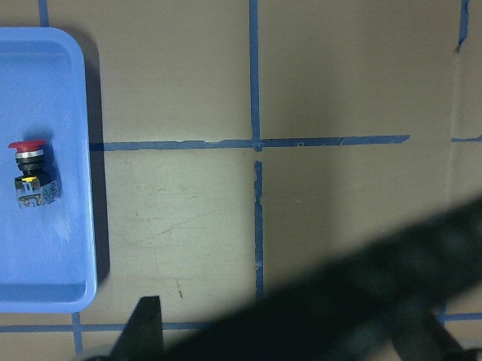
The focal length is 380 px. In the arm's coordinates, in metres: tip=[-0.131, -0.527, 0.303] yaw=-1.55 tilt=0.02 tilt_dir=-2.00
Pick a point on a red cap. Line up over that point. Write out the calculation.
Red cap: at (24, 146)
Spot straight below the gripper: (251, 182)
Gap right in the image ~ -0.256 m
Gap up in the image ~ 0.053 m
Image right, in the arm's axes = (cos(yaw), sin(yaw)) = (cos(-1.55), sin(-1.55)) = (0.021, -1.000)
Image up, in the arm's axes = (-sin(yaw), cos(yaw)) = (1.000, 0.021)
Move = gap right * image right + gap up * image up = -0.256 * (0.021, -1.000) + 0.053 * (1.000, 0.021) = (0.048, 0.257) m
Target = tip + move = (-0.131, -0.527) + (0.048, 0.257) = (-0.083, -0.270) m
Length of the move = sqrt(0.048**2 + 0.257**2) = 0.261 m
Lined up to begin with (within 0.02 m)? 0.261 >= 0.02, so no
